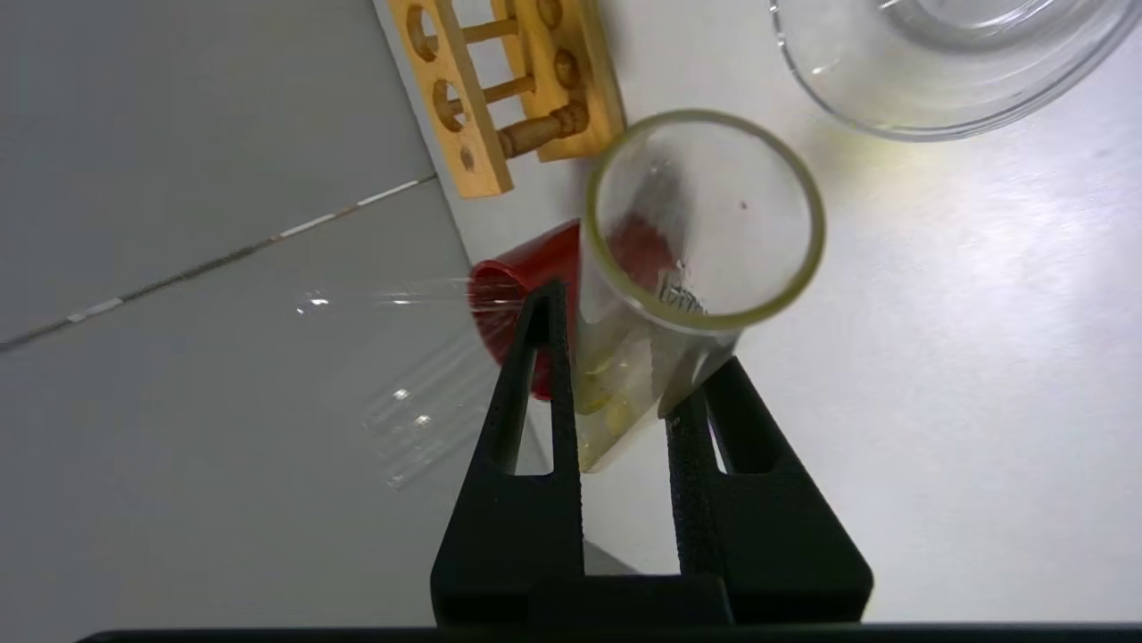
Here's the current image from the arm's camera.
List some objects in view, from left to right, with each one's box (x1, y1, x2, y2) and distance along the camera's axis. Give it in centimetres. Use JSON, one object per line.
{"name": "wooden test tube rack", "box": [389, 0, 625, 198], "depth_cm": 28.9}
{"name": "red cup", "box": [468, 221, 579, 400], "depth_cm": 27.9}
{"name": "clear glass bowl", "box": [770, 0, 1142, 140], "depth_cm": 19.5}

